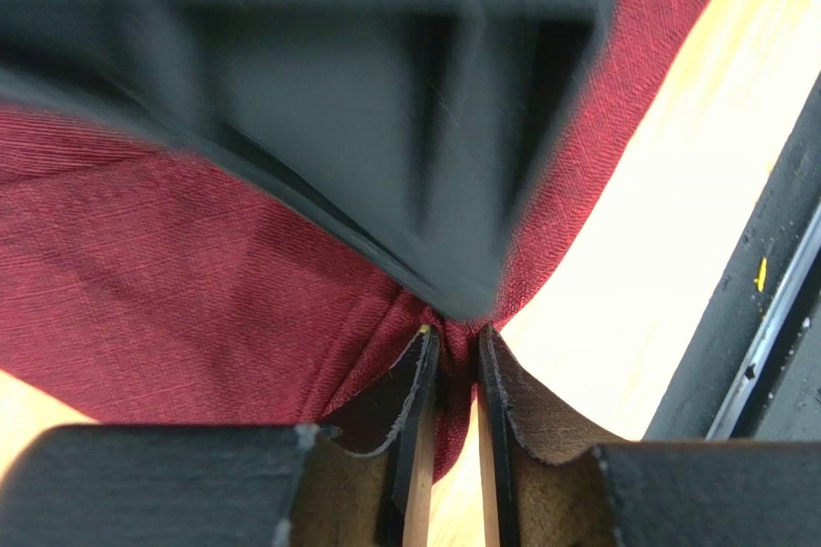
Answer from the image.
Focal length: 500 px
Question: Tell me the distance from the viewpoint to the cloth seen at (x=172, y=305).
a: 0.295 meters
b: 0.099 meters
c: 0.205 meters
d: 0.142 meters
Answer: d

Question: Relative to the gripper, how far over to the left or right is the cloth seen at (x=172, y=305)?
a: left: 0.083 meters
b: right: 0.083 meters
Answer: a

